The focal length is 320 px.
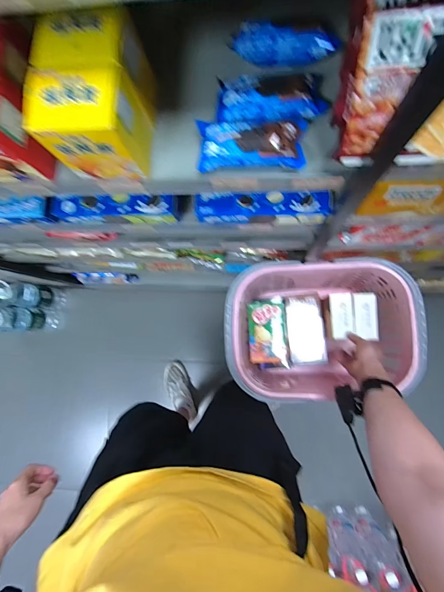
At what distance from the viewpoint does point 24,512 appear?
515 millimetres

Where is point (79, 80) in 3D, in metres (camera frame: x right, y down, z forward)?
(-0.135, -0.204, 0.301)

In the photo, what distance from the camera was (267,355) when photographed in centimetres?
82.0

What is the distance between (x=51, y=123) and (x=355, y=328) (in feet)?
2.400

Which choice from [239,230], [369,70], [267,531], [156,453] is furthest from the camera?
[239,230]

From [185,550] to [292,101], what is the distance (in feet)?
1.585

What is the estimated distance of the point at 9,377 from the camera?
1.784m

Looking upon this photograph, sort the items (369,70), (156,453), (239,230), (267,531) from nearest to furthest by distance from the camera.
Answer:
1. (369,70)
2. (267,531)
3. (156,453)
4. (239,230)

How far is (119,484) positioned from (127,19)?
1.804 feet

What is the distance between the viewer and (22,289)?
1343 mm

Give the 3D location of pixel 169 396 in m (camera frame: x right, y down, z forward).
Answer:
(-0.230, 0.439, 1.383)

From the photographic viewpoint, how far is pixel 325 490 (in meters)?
1.401

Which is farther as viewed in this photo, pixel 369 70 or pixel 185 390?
pixel 185 390

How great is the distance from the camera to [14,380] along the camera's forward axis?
1.797 m

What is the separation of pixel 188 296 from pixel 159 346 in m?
0.371

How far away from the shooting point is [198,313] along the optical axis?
1898 millimetres

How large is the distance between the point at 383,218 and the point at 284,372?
0.515 metres

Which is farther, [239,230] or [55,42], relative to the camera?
[239,230]

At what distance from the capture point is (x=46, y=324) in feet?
4.856

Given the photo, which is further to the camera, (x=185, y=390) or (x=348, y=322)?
(x=185, y=390)

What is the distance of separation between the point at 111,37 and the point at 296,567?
52.7 cm

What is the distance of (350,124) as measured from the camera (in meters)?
0.294

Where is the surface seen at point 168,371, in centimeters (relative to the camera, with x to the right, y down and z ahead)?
(-24.4, 34.0, 143.9)
